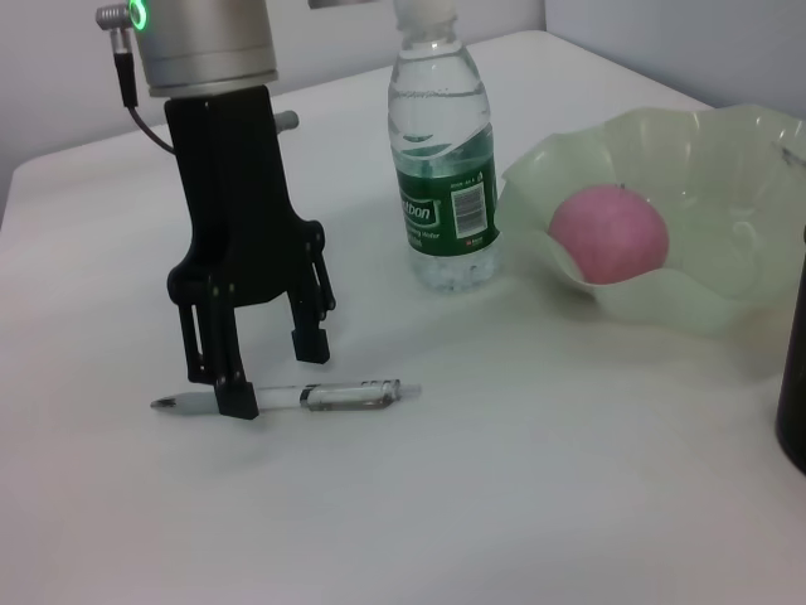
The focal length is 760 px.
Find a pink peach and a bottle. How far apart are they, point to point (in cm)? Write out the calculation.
Pink peach: pixel (611, 231), depth ≈ 41.8 cm
Bottle: pixel (441, 163), depth ≈ 42.9 cm
Offset across the image ≈ 10.0 cm
Depth offset = 42.9 - 41.8 = 1.1 cm
Total distance = √(offset across the image² + depth offset²) = √(10.0² + 1.1²) = 10.1 cm
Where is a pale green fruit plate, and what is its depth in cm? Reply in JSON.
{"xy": [705, 296], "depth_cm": 36.1}
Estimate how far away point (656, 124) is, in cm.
51.6
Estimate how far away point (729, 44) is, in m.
0.624
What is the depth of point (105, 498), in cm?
37.9
